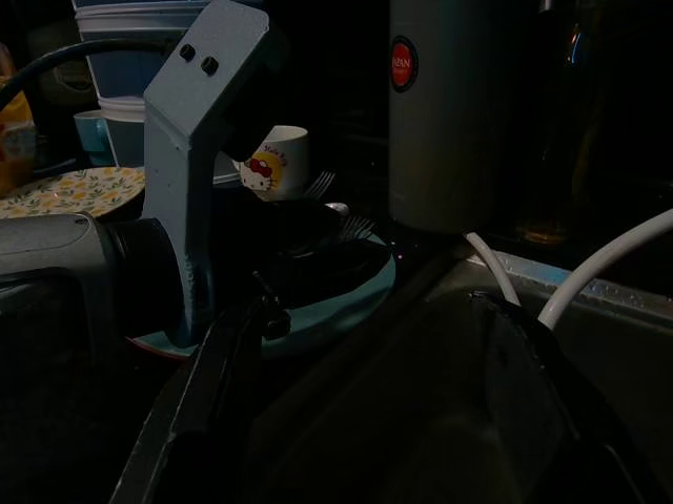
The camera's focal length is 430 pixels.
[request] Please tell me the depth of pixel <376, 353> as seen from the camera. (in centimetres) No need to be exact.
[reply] 33 cm
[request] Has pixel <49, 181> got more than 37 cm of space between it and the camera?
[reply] yes
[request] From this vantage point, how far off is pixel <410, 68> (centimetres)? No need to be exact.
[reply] 38 cm
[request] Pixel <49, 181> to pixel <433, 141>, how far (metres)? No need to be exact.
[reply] 0.50 m
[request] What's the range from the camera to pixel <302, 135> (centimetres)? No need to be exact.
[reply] 48 cm
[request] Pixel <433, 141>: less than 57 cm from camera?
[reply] yes
